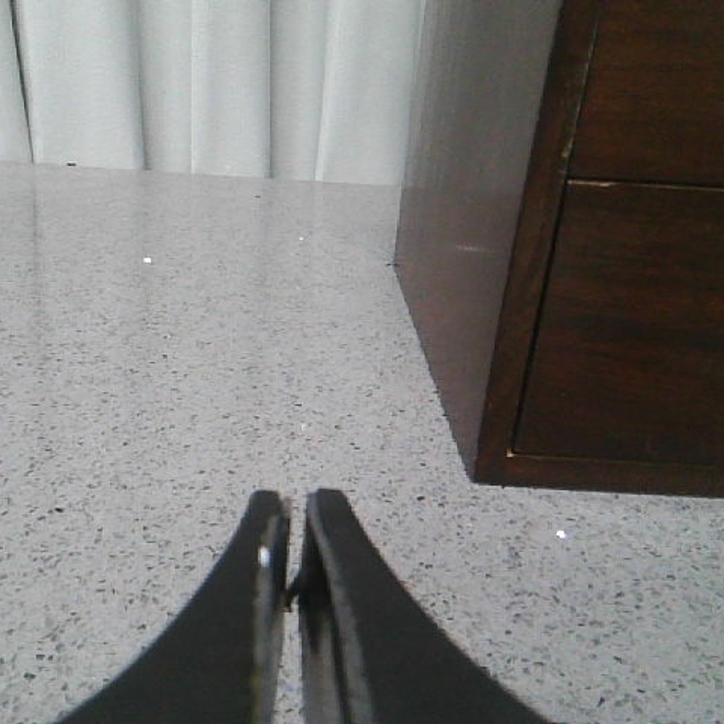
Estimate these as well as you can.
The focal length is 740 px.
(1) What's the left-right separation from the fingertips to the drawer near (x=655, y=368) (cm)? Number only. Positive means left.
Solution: -12.4
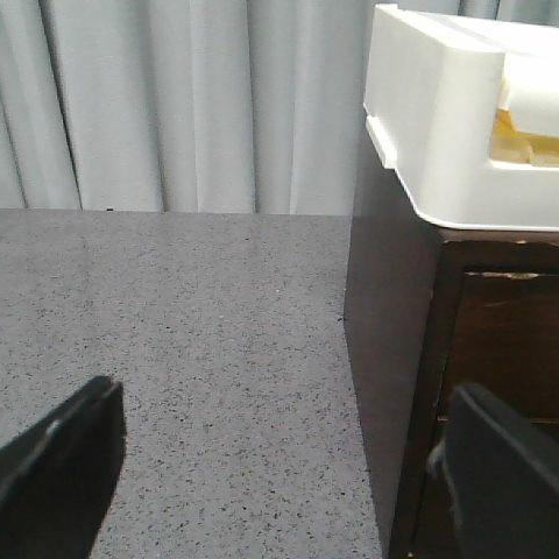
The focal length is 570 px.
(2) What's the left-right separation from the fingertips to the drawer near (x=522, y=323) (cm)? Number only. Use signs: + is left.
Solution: -10.4
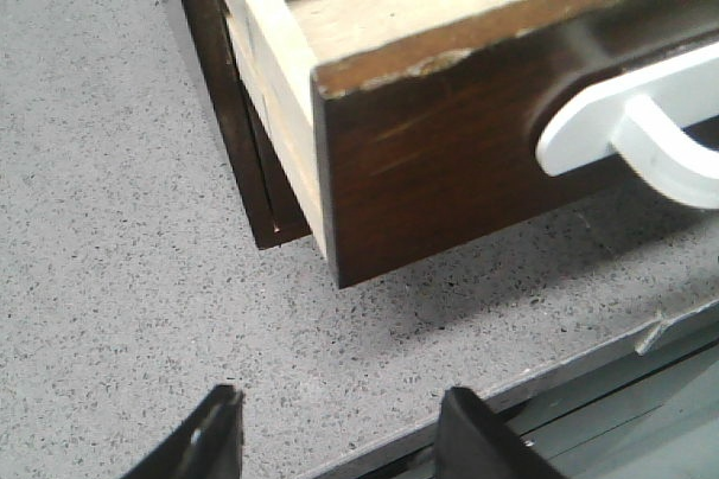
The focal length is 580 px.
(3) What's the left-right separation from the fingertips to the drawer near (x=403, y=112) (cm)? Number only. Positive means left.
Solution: -1.4
